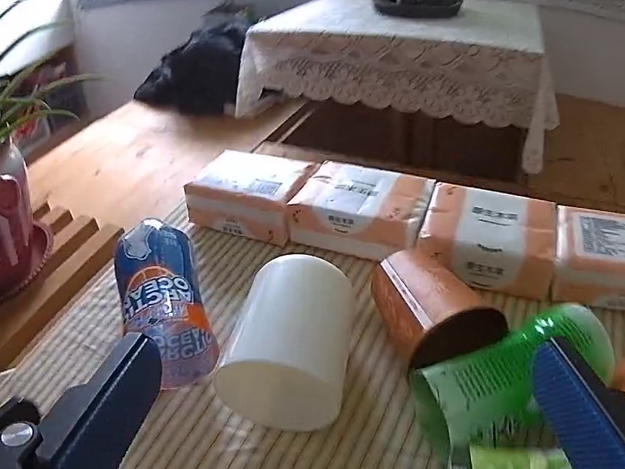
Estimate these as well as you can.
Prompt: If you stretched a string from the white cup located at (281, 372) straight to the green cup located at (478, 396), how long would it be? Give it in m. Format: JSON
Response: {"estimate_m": 0.105}

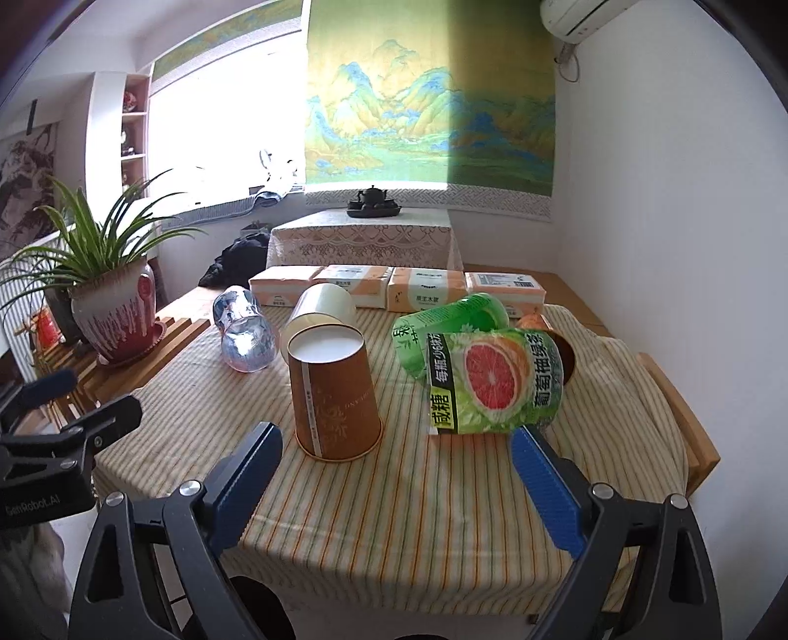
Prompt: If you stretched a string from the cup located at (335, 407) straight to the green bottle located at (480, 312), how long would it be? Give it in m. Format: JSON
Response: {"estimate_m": 0.185}

